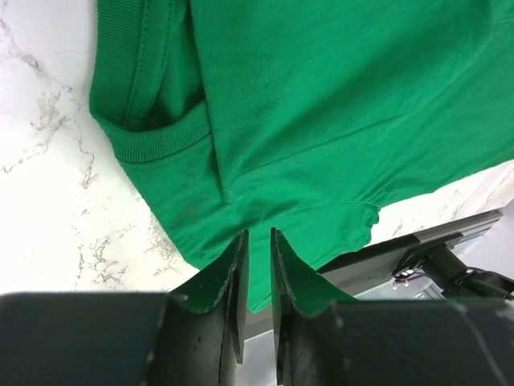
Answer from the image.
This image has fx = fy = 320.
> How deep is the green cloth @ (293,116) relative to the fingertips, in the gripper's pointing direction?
7.2 cm
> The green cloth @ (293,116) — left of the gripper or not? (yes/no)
no
